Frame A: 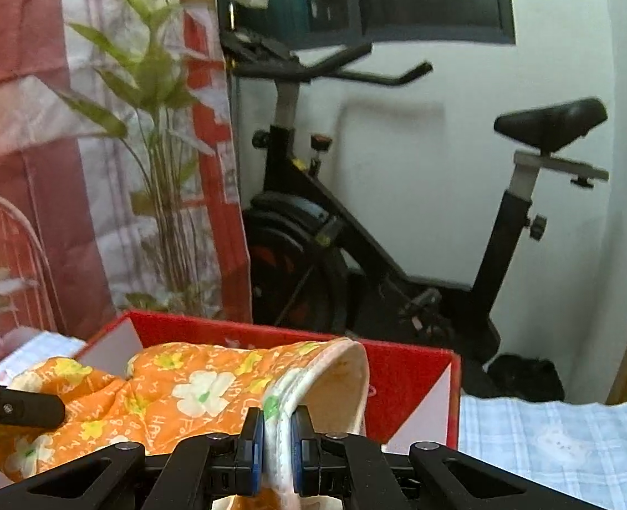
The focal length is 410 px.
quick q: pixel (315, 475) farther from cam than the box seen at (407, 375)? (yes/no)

No.

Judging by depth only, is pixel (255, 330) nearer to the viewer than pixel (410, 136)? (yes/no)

Yes.

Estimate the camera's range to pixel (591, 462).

Estimated at 30.6 cm.

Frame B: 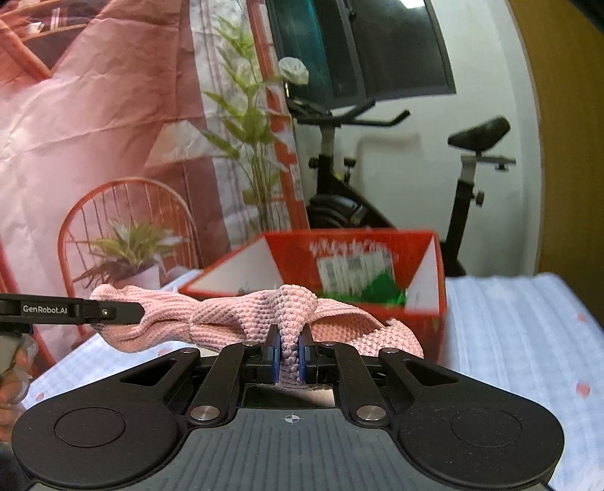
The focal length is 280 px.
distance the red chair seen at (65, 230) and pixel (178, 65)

57.0 cm or so.

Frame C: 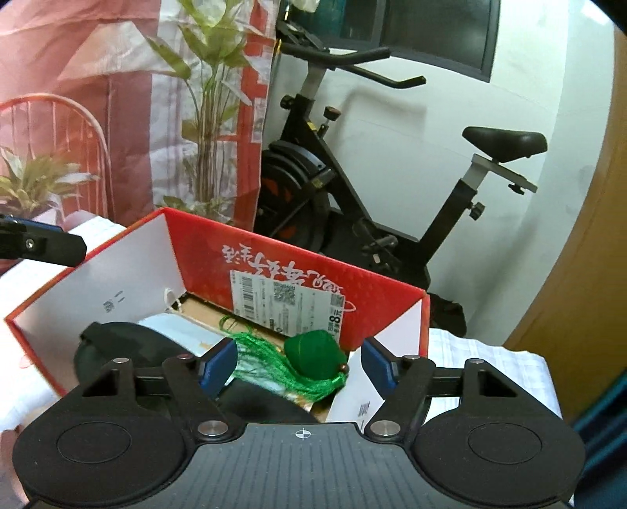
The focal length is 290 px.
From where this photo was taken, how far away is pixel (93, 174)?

Pixel (93, 174) sits about 49.1 cm away.

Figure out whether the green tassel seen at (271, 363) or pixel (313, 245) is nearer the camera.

Should be the green tassel seen at (271, 363).

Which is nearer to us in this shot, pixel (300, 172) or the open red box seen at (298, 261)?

The open red box seen at (298, 261) is in front.

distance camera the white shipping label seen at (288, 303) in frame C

31.0 cm from the camera.

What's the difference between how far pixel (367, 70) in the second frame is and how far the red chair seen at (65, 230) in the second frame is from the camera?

It's 67.5 cm deeper.

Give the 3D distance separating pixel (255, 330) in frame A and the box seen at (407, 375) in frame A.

Around 12.8 cm, point to point.

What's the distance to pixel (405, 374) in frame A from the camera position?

Approximately 30.4 cm.

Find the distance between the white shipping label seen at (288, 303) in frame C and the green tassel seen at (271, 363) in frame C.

About 6.6 cm, straight-line.

